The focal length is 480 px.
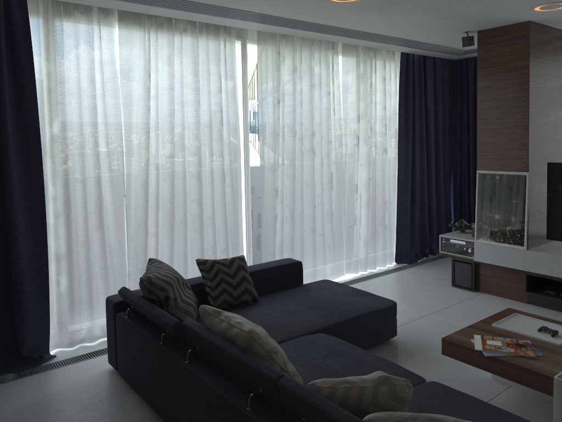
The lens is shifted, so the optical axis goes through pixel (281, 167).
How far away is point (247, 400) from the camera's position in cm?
206

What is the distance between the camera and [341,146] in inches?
207

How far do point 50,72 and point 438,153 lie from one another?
15.4 ft

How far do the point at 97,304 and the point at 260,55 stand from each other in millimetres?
2577

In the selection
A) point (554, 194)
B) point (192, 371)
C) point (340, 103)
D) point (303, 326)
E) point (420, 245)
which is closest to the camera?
point (192, 371)

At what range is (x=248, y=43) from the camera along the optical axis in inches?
186

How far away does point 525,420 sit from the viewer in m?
2.11

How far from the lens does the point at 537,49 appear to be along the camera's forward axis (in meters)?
4.39

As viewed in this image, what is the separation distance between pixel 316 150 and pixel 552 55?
7.93ft

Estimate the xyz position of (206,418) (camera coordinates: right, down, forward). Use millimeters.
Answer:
(-345, 1157, 2236)

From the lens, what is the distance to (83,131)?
3642 mm

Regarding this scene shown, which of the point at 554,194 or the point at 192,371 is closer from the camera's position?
the point at 192,371

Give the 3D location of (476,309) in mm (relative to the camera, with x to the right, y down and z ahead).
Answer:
(1737, 1262, 4315)

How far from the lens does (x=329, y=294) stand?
3.82 metres

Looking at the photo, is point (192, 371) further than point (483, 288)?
No

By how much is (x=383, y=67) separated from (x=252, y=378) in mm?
4295

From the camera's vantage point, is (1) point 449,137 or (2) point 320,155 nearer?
(2) point 320,155

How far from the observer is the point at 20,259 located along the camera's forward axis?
3337 mm

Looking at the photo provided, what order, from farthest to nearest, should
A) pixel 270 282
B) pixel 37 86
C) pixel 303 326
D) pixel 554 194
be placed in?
1. pixel 554 194
2. pixel 270 282
3. pixel 37 86
4. pixel 303 326

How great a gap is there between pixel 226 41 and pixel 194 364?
2915 mm

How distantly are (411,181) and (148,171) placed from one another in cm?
345

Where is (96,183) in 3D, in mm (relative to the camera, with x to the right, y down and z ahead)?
(-1411, 119, 3704)

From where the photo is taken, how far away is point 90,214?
3.73m
